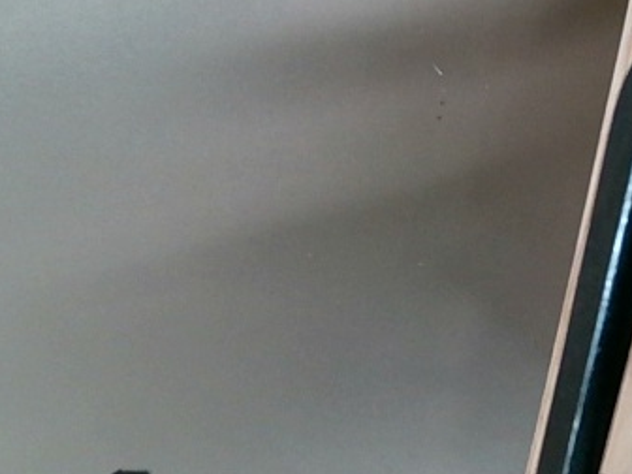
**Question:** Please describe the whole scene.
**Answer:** A plain, grey-brown surface fills most of the view, with soft shadows across it and a few tiny specks and marks. Along the right side there is a thin tan strip and a dark, shiny strip running at a slant. A small dark shape just peeks in at the bottom edge.

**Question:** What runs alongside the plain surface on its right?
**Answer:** A thin pale tan strip

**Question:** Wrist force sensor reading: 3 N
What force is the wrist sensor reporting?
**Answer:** The wrist sensor is reporting 3 N.

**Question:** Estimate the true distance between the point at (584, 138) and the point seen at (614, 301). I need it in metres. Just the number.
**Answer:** 0.283

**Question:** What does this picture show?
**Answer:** It is a close view of a mostly bare grey-brown surface, with a glossy black strip and a tan edge on the right.

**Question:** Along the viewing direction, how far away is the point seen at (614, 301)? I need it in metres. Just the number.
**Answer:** 0.108

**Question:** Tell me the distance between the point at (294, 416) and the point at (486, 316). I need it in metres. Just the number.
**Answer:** 0.125

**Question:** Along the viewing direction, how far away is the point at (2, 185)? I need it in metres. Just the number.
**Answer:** 0.370

